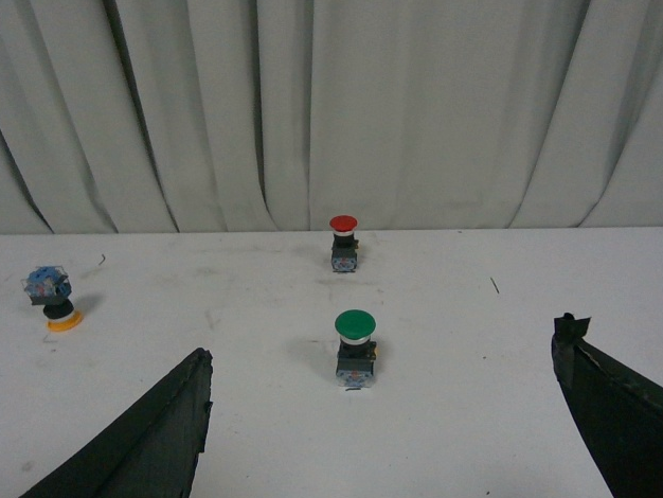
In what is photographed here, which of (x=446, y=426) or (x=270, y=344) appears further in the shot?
(x=270, y=344)

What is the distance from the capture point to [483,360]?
0.451m

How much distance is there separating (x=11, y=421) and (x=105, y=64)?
1.469ft

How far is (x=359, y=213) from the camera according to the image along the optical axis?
0.693 meters

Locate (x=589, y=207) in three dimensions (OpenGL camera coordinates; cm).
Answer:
(41.6, 6.7, -67.6)

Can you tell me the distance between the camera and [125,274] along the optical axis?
0.618 metres

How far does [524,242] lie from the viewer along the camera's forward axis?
2.177 ft

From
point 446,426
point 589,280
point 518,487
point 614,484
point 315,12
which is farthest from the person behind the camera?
point 589,280

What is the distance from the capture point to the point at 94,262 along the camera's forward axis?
653 millimetres

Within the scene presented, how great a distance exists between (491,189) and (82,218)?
2.216 feet

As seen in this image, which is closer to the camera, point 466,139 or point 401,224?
point 466,139

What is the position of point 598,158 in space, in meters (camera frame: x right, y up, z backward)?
(0.400, 0.135, -0.627)

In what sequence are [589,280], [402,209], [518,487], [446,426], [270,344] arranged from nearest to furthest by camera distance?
1. [518,487]
2. [446,426]
3. [270,344]
4. [589,280]
5. [402,209]

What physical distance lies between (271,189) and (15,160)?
404 millimetres

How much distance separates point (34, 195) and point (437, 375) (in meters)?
0.686

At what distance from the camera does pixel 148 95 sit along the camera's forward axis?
1.924 ft

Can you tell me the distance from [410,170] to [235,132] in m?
0.265

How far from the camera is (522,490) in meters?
0.329

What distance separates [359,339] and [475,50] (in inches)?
16.47

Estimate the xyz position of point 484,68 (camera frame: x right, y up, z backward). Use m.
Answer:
(0.205, 0.242, -0.565)

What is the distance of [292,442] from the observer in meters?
0.373

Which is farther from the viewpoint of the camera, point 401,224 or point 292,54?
point 401,224

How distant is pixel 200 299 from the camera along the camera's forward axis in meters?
0.562
